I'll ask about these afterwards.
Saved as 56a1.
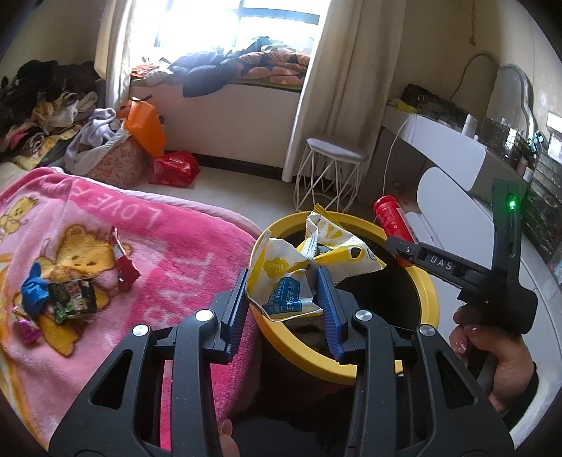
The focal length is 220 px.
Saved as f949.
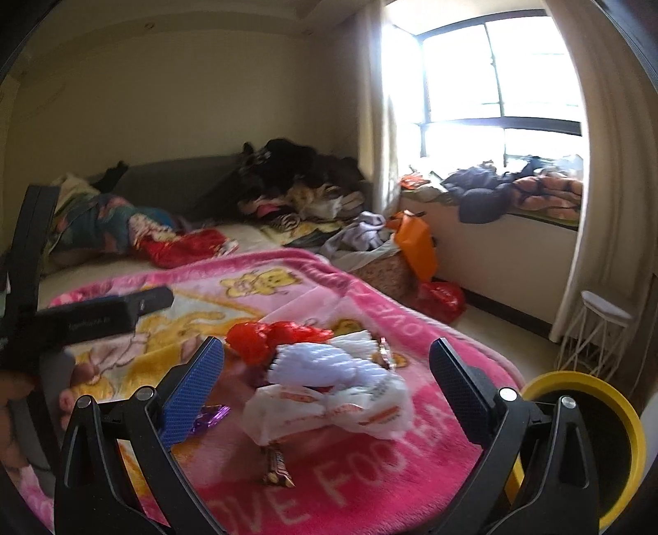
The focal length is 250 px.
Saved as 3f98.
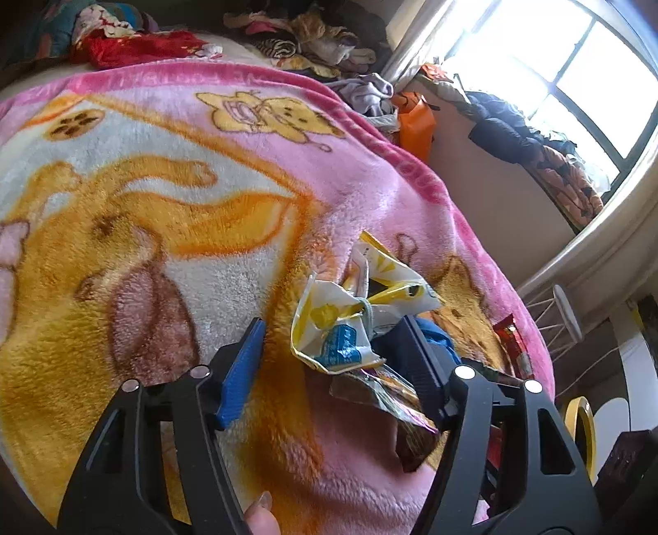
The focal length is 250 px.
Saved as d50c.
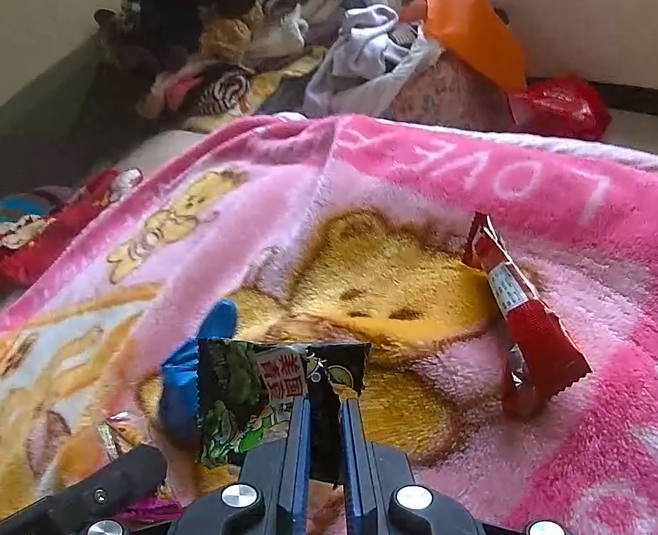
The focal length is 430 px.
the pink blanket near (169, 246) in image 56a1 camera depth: 26.9 cm
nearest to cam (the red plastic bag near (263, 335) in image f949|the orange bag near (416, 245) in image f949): the red plastic bag
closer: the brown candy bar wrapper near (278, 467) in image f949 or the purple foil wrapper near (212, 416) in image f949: the brown candy bar wrapper
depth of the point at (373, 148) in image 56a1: 120.4 cm
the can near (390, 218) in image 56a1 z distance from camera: 23.8 cm
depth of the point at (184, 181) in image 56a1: 129.8 cm
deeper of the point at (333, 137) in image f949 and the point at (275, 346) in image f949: the point at (333, 137) in image f949
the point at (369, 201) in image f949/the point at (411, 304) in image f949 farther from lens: the point at (369, 201) in image f949
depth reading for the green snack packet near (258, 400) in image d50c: 14.3 cm
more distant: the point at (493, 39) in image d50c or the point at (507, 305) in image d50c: the point at (493, 39) in image d50c
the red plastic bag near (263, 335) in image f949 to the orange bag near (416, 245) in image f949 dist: 136.5 cm
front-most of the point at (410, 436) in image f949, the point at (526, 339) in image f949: the point at (410, 436) in image f949
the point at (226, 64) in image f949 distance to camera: 178.8 cm
